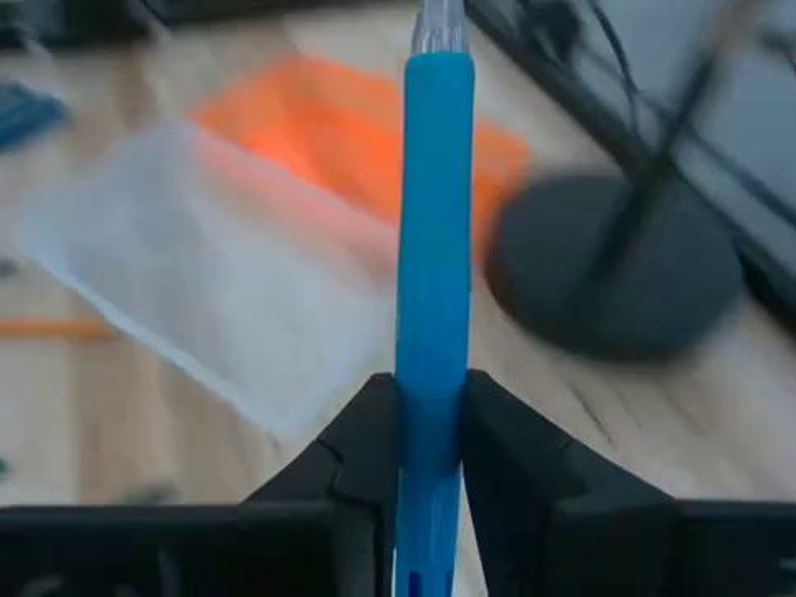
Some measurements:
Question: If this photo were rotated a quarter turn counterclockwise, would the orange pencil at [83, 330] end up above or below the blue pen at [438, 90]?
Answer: below

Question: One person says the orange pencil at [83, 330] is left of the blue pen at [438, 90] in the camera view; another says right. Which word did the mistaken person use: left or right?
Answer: right

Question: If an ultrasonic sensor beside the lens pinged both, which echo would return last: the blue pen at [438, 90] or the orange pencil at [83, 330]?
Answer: the orange pencil

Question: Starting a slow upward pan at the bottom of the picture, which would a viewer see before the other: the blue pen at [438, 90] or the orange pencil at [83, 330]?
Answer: the orange pencil

